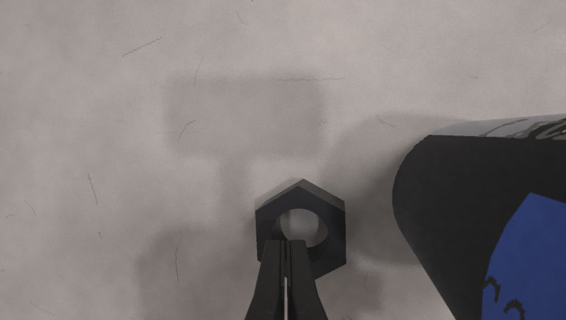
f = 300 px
Checking: how far is the nut seen at 314,203 from my camera right now? (Unit: inches)
It's about 5.0 inches away.

Checking: how far is the point at 9,121 from my camera right now? (Unit: inches)
It's about 6.9 inches away.

Checking: how far is the point at 144,159 from my camera right now? (Unit: inches)
It's about 6.4 inches away.

Checking: how far is the point at 67,101 from my camera right now? (Unit: inches)
It's about 6.6 inches away.

Checking: how far is the point at 425,228 from my camera right now? (Unit: inches)
It's about 3.3 inches away.

Checking: how far is the point at 209,63 from my camera right now? (Unit: inches)
It's about 6.0 inches away.

Work out how far the point at 35,101 is from the camera's viewpoint. (Unit: inches)
Its depth is about 6.8 inches.

